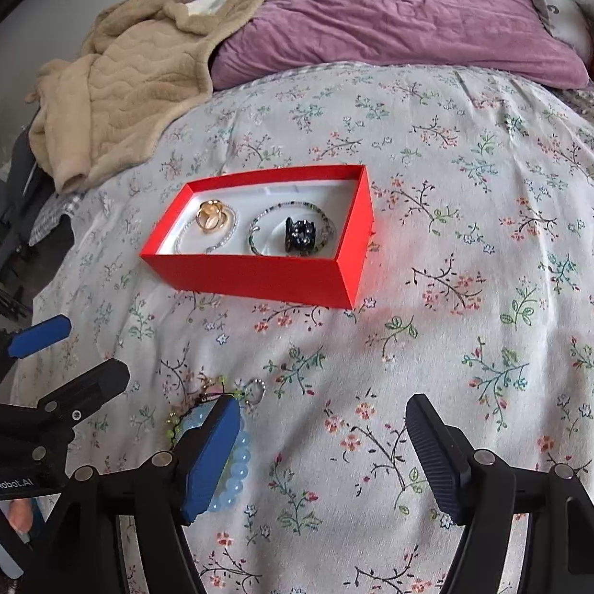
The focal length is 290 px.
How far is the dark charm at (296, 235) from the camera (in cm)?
19.3
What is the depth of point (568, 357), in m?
0.146
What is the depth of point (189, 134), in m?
0.373
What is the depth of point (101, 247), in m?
0.380
